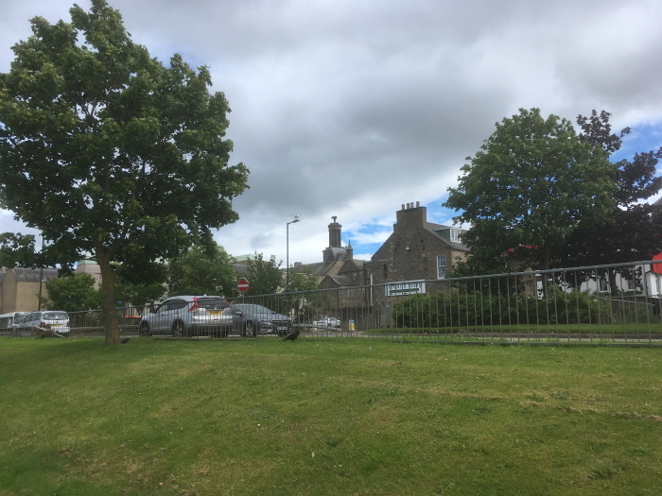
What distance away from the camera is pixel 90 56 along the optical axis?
47.0ft

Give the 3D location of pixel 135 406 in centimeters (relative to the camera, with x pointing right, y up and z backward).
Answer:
(-306, -249, -830)

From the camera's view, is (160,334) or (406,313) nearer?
(406,313)

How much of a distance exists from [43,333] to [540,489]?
27683 millimetres

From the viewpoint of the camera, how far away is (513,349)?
9.15 m

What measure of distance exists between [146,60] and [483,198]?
21.5 meters

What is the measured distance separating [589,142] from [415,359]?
2822 cm

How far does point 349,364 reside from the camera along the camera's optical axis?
28.3 feet

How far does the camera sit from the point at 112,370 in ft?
37.4

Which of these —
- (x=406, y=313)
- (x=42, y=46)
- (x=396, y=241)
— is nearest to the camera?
(x=406, y=313)

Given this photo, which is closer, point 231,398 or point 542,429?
point 542,429

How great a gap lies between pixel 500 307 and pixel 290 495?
6.90 meters

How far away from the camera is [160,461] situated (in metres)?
6.01

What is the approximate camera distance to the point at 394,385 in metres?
6.75

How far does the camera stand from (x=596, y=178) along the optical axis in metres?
29.5

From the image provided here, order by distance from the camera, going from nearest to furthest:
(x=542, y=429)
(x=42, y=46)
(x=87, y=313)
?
(x=542, y=429) < (x=42, y=46) < (x=87, y=313)

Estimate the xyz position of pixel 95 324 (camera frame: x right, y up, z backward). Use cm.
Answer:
(-1047, -340, -2352)

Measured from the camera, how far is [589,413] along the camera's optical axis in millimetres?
4938

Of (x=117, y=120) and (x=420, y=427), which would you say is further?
(x=117, y=120)

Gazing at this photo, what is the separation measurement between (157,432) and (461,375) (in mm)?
4021

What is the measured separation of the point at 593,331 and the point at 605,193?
2192 centimetres

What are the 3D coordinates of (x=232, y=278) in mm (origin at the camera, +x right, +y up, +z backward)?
(-9786, -2997, -52500)

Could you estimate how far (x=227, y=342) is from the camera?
15.1 m
